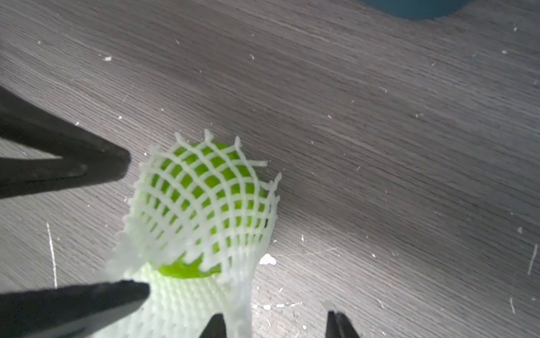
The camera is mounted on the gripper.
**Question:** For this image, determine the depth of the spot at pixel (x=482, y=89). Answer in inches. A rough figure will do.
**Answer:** I'd estimate 6 inches.

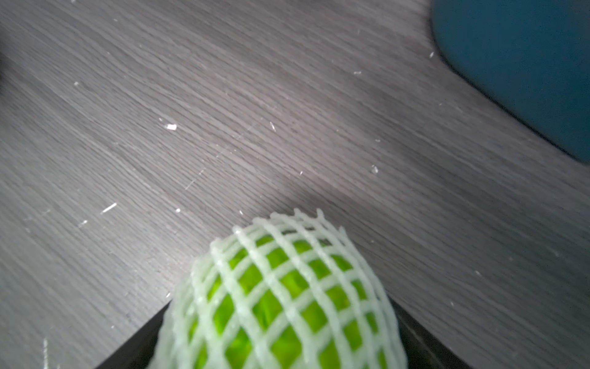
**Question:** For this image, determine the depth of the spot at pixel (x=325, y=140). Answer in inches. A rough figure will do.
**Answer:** I'd estimate 4 inches.

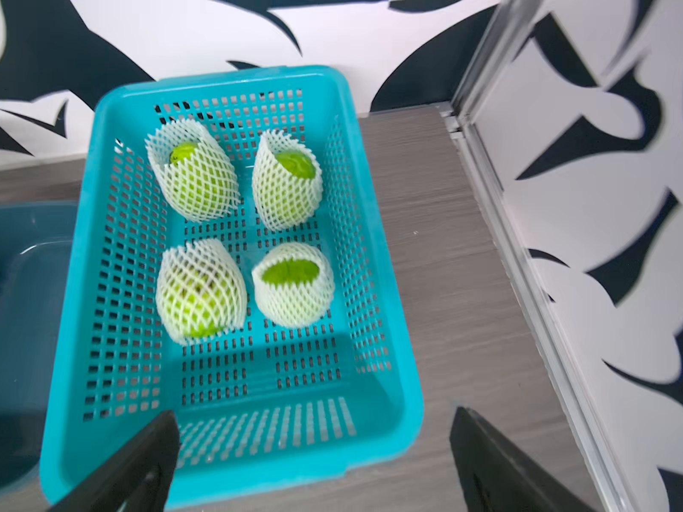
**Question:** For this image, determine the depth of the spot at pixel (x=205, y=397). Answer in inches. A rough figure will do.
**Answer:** I'd estimate 11 inches.

